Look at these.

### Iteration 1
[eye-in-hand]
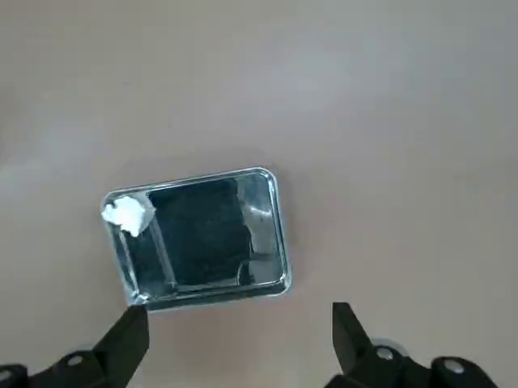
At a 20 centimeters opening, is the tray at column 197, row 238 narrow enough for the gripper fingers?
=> No
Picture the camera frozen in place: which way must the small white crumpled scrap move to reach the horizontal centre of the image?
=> right

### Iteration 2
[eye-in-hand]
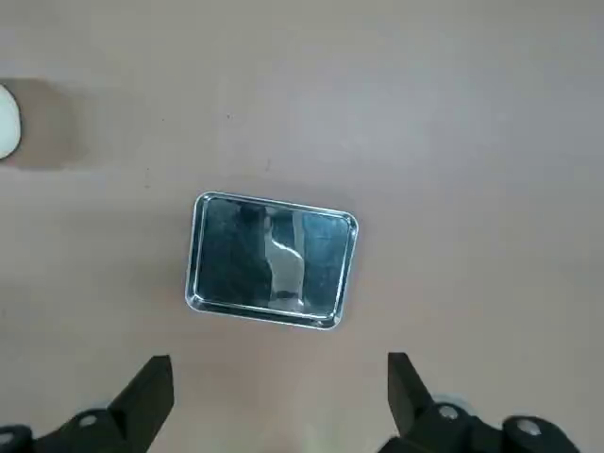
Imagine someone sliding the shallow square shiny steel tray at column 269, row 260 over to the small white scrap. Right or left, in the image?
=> left
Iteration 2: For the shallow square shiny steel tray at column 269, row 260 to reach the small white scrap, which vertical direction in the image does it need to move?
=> up
